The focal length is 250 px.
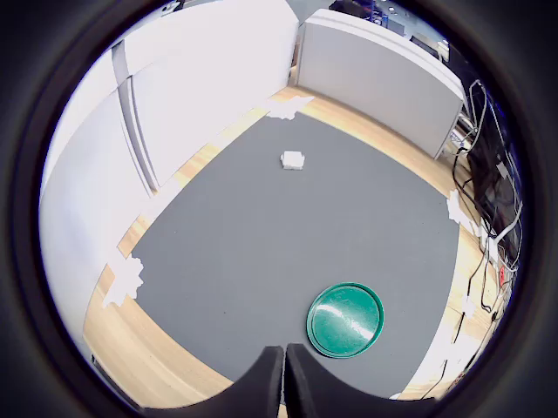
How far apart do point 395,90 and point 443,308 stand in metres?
0.373

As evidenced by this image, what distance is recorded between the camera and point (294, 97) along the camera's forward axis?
42.7cm

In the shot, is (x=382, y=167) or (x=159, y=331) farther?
(x=382, y=167)

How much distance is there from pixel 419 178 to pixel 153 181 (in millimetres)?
401

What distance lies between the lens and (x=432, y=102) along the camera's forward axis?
0.292 metres

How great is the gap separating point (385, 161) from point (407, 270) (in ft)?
0.593

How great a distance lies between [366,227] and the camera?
28.5 centimetres

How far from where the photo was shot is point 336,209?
295 millimetres

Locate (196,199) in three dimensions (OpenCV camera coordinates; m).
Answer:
(-0.103, -0.020, 0.287)

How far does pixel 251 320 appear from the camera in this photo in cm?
22.1

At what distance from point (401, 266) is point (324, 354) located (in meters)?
0.141

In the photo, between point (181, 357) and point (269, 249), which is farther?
point (269, 249)

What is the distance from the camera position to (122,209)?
230 millimetres

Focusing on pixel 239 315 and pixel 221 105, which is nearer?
pixel 239 315

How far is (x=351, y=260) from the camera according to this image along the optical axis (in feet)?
0.856

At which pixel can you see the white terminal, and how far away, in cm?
(292, 160), 32.0 cm

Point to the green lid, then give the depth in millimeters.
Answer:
(346, 320), 223 millimeters

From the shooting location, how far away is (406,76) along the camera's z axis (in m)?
0.287

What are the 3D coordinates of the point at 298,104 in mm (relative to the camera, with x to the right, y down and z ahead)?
(31, -205, 412)
